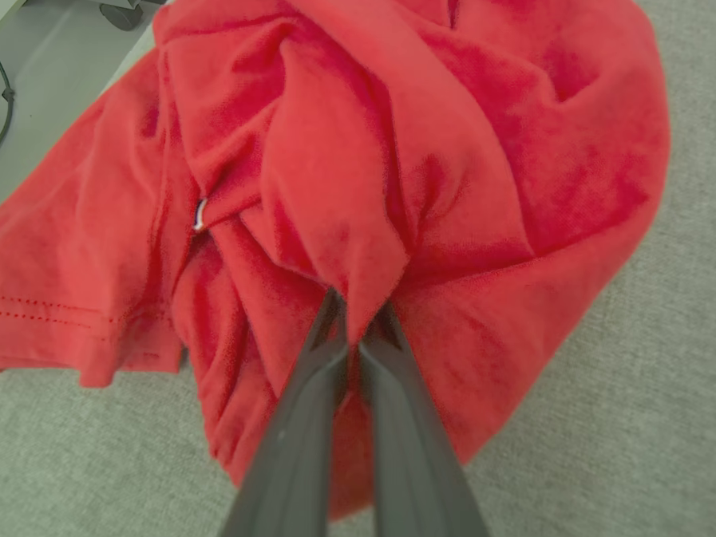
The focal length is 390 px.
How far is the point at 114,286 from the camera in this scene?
0.351ft

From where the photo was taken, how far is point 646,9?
5.55 inches

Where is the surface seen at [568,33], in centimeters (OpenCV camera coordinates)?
(6.3, -7.1, 11.4)

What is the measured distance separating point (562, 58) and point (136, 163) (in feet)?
0.428

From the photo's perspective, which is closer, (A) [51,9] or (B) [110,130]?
(B) [110,130]

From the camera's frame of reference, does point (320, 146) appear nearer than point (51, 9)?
Yes

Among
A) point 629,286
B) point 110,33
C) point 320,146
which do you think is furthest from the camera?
point 110,33

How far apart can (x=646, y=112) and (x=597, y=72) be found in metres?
0.017

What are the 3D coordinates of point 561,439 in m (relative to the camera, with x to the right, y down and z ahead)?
(0.053, 0.045, 0.104)

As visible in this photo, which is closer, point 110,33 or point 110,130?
point 110,130

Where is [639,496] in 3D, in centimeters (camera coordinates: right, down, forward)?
(7.1, 5.7, 9.9)

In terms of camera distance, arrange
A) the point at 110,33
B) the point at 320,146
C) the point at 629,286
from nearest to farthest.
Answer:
the point at 320,146 < the point at 629,286 < the point at 110,33

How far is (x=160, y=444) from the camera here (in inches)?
4.73

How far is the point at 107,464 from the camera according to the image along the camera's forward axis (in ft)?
0.398

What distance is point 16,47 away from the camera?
2.145 feet

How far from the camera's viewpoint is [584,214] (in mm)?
101

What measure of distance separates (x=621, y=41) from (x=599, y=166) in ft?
0.125

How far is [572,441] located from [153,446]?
0.397ft

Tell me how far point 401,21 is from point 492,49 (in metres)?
0.027

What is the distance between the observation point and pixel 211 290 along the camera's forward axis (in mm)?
115

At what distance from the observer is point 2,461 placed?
12.8 centimetres

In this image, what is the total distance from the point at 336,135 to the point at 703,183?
0.114 metres

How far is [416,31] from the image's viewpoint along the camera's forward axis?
0.109 m
